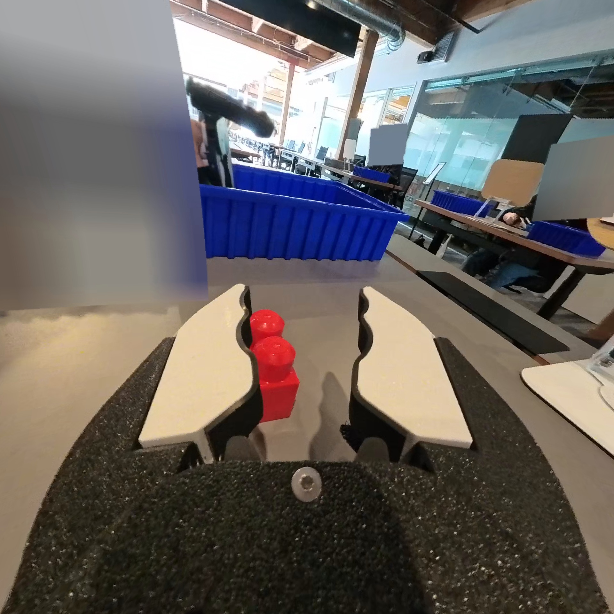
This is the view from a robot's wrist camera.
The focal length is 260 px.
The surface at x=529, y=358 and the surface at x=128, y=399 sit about 43.5 cm from each other.
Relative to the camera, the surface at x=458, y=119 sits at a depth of 425.4 cm.
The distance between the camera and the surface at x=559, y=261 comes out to 179.1 cm.
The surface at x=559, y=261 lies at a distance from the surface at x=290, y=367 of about 242.6 cm.
